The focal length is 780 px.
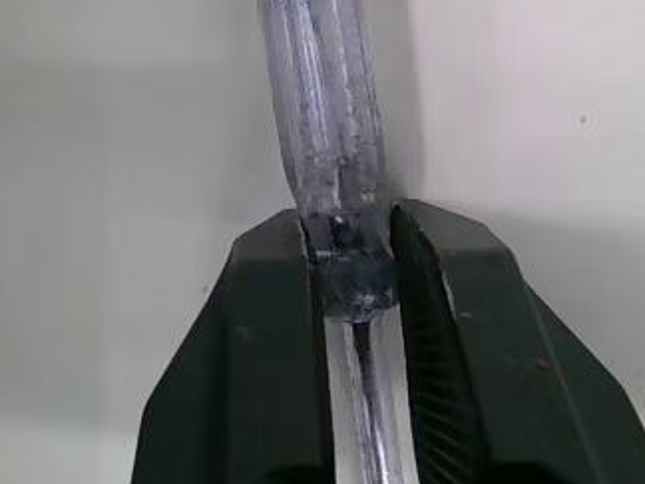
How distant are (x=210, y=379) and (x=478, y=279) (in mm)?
27

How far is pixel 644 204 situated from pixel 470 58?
0.029 m

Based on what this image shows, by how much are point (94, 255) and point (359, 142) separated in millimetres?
40

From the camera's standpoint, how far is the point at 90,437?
107 millimetres

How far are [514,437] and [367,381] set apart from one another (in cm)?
3.7

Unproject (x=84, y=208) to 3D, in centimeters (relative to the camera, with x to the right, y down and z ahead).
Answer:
(-3.3, -0.5, 10.5)

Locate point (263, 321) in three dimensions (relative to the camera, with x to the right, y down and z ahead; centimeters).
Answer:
(-0.5, 0.7, 7.2)

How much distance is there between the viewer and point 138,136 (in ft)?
0.342

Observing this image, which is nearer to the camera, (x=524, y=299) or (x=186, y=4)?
(x=524, y=299)

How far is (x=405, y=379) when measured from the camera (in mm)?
101

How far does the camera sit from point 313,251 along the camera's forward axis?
9.3cm

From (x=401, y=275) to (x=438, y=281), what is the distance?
0.015m

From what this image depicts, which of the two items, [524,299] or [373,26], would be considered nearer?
[524,299]

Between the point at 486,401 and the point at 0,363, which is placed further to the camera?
the point at 0,363

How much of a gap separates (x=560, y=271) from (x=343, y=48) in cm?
4.0

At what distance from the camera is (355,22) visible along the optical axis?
3.61 inches

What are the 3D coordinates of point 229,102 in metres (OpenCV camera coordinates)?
(-0.013, -0.019, 0.104)

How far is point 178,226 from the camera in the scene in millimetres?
105

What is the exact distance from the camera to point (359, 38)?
0.092 m

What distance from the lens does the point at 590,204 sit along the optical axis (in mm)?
102

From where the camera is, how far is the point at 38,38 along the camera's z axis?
10.4cm
